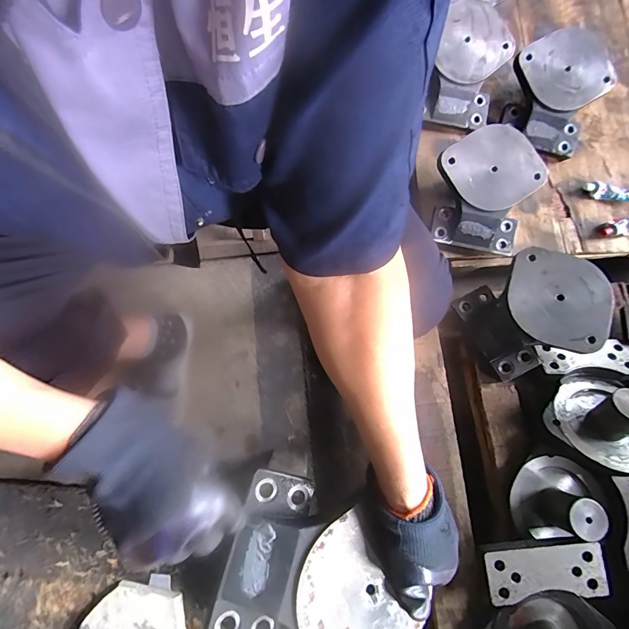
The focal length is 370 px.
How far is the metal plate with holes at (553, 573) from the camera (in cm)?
45.8
